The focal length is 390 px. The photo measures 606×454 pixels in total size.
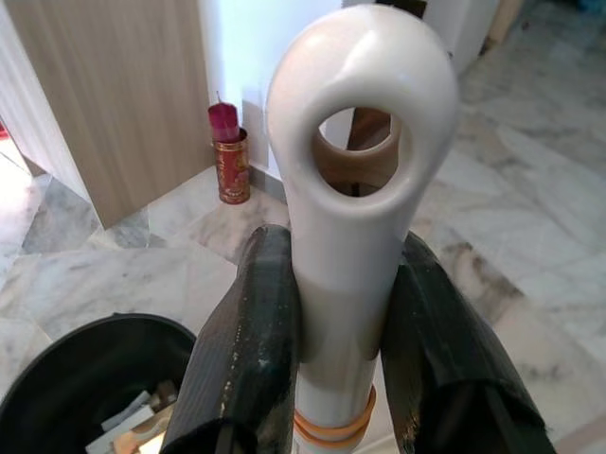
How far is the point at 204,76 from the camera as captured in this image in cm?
109.8

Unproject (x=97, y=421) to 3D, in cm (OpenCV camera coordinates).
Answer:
(-37.0, 34.4, 66.6)

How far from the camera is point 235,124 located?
3.340 feet

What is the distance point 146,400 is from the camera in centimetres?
69.9

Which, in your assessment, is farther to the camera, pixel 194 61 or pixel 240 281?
pixel 194 61

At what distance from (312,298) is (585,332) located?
3.787 feet

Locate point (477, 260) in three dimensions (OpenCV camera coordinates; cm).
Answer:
(48.8, 10.0, 109.4)

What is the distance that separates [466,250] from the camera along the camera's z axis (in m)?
1.12

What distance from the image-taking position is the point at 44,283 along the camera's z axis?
92.6cm

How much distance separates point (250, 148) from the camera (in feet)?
3.83

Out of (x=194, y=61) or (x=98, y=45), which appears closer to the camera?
(x=98, y=45)

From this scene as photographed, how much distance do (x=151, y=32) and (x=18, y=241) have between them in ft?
2.12

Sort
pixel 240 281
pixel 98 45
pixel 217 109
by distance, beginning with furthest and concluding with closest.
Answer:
pixel 217 109, pixel 98 45, pixel 240 281

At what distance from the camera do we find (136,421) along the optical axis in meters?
0.65

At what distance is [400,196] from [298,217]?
0.02 metres

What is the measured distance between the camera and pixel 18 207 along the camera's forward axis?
3.551 feet

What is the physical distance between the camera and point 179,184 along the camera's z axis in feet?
3.96

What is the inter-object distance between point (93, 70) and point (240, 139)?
37.2 cm

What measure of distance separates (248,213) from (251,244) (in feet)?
3.54

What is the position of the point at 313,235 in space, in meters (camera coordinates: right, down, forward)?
(0.001, 0.002, 0.064)

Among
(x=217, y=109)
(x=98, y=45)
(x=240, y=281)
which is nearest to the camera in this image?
(x=240, y=281)

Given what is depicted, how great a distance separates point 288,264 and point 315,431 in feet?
0.18

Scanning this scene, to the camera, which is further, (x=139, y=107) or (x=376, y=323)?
(x=139, y=107)
